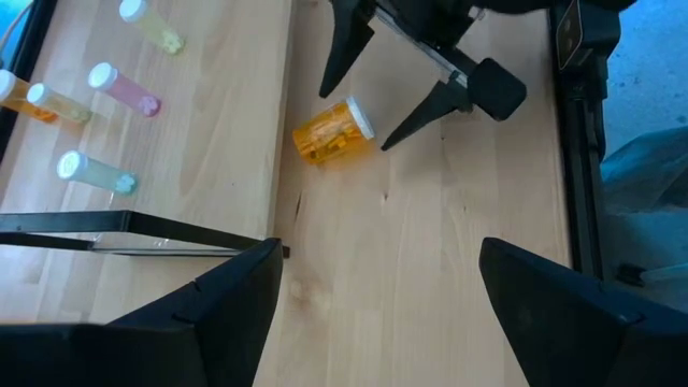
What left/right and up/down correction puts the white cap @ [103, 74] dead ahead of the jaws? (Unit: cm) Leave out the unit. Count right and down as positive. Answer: -23.8, -5.3
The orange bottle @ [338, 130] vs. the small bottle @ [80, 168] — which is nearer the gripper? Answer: orange bottle
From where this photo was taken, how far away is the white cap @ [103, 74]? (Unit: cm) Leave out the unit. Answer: 32.1
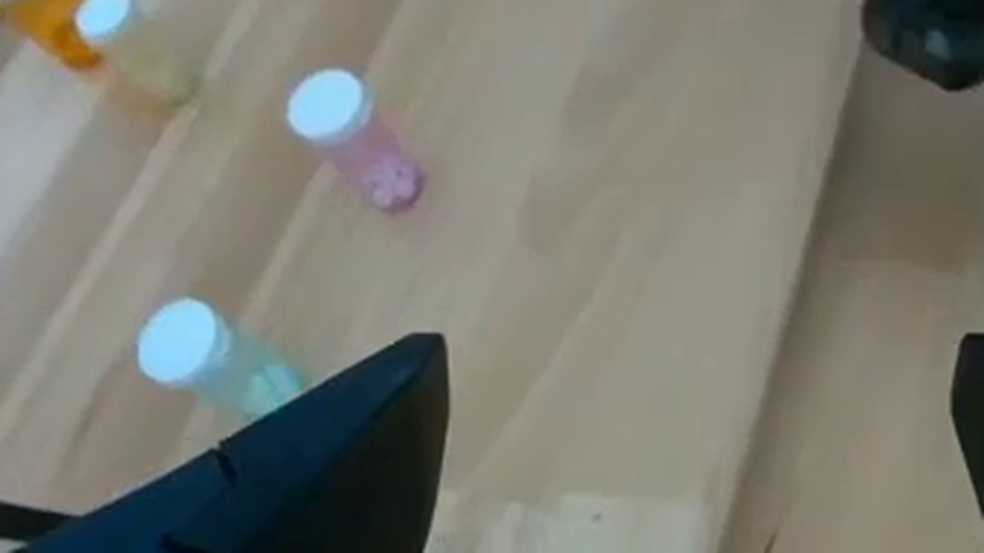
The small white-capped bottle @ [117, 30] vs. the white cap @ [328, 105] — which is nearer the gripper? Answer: white cap
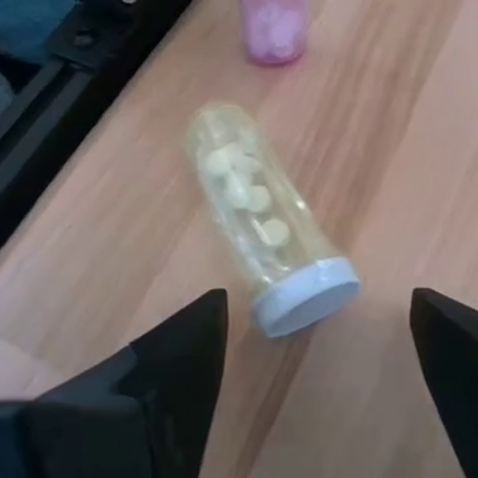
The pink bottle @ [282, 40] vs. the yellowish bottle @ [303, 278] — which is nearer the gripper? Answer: yellowish bottle
